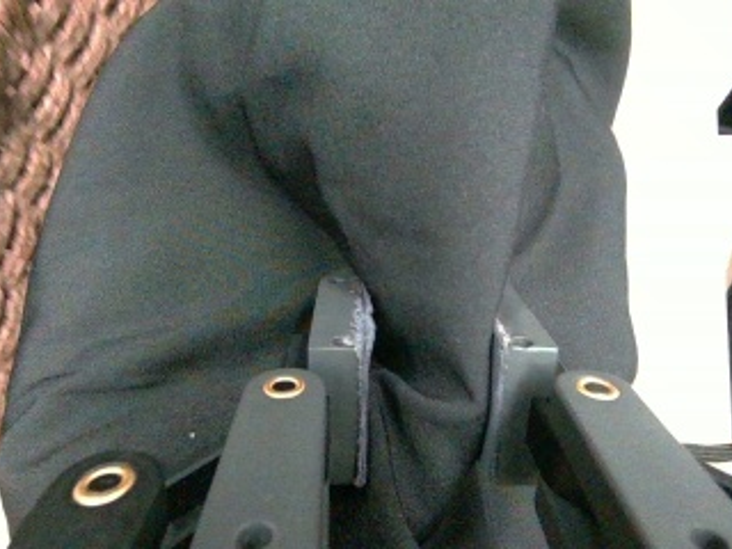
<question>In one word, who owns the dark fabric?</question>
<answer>Unknown</answer>
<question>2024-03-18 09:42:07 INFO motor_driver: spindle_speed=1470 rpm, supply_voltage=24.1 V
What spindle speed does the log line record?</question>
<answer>The log line records a spindle speed of 1470 rpm.</answer>
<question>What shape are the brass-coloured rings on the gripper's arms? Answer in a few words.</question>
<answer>Round, with a hole</answer>
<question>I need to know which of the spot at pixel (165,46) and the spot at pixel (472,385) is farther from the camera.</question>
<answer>The spot at pixel (165,46)</answer>
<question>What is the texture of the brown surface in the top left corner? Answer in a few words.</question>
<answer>Rough and woven-looking</answer>
